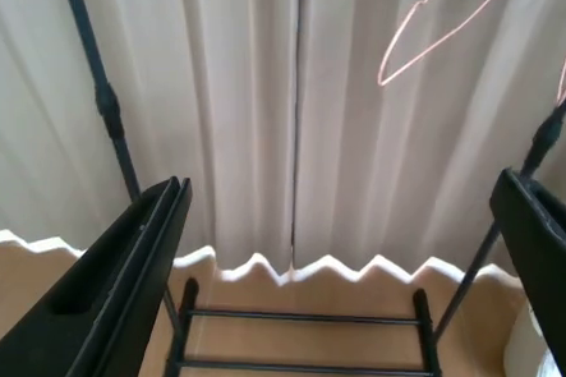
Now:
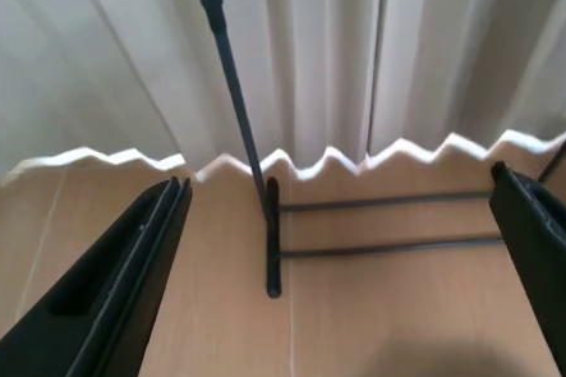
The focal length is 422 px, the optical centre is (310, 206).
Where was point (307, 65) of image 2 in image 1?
[230, 176]
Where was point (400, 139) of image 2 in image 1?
[327, 255]
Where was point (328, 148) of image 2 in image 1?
[256, 255]
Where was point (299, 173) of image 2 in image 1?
[222, 276]
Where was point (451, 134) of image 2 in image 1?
[377, 256]
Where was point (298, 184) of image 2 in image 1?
[219, 289]
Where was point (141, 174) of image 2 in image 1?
[61, 261]
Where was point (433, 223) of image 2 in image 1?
[348, 345]
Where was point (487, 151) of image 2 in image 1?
[411, 275]
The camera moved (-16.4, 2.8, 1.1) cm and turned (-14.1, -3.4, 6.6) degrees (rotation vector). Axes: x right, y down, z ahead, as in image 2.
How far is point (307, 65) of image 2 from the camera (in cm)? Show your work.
Match in image 1: (230, 176)
Lens distortion: small
Corrected for the turn = (230, 176) rotated by (14.1, 3.4, -6.6) degrees = (243, 77)
Disparity in x = 243 - 307 = -64 px
Pixels from centre = 243 - 310 = -67 px
Depth = (focal length * move right - pixels from centre * move ahead) / disparity = (422 * (-16.4) - (-67) * 1.1) / (-64) = (-6920.8 - (-73.7)) / (-64) = -6847.1 / (-64) = 107.0 cm
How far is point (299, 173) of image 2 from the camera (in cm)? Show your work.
Match in image 1: (222, 276)
Lens distortion: small
Corrected for the turn = (222, 276) rotated by (14.1, 3.4, -6.6) degrees = (251, 179)
Disparity in x = 251 - 299 = -48 px
Pixels from centre = 251 - 310 = -59 px
Depth = (focal length * move right - pixels from centre * move ahead) / disparity = (422 * (-16.4) - (-59) * 1.1) / (-48) = (-6920.8 - (-64.9)) / (-48) = -6855.9 / (-48) = 142.8 cm
